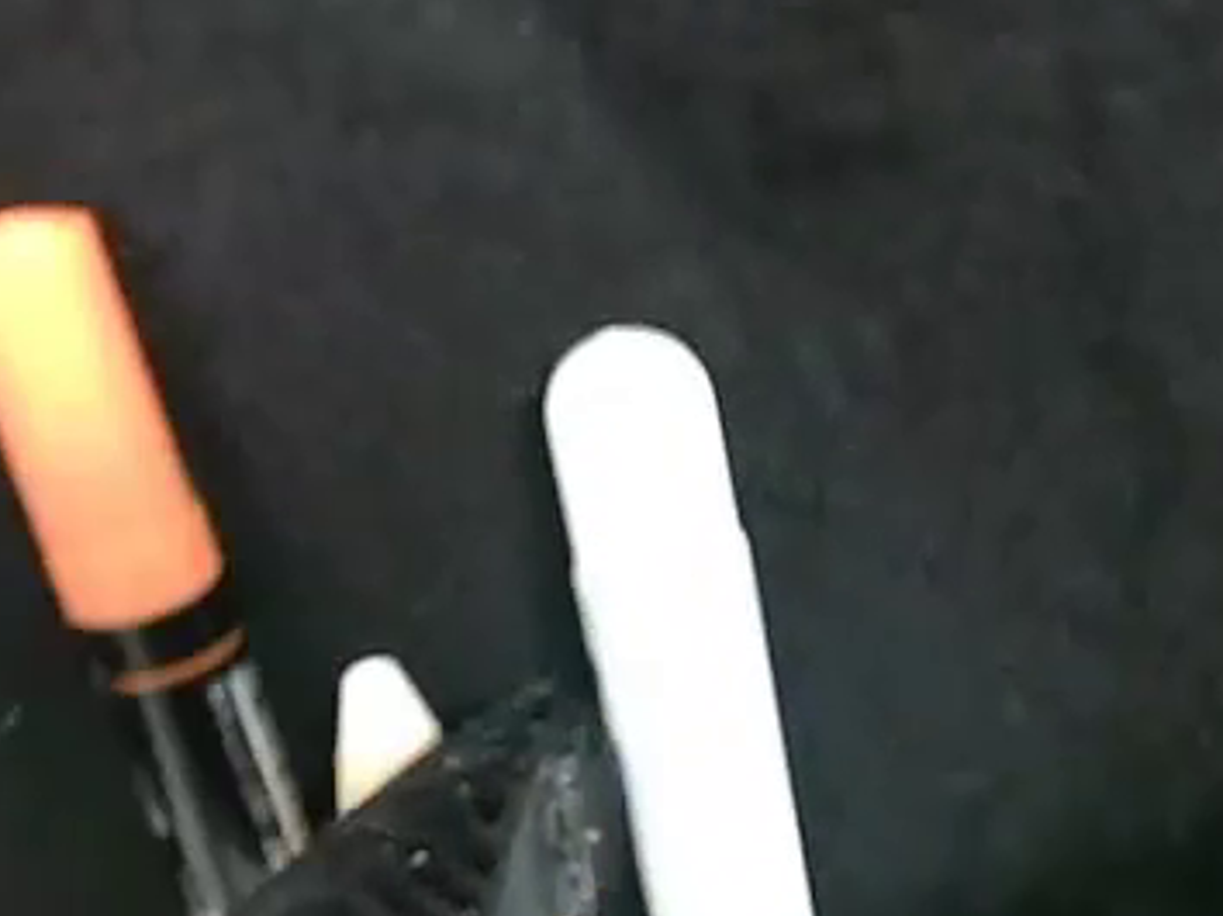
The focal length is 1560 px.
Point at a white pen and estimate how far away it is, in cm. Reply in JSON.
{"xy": [689, 848], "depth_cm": 11.4}
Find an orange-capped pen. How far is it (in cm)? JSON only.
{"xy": [88, 413], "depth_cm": 10.4}
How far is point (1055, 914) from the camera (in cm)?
12.8
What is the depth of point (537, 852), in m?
0.109
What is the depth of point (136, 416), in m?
0.106
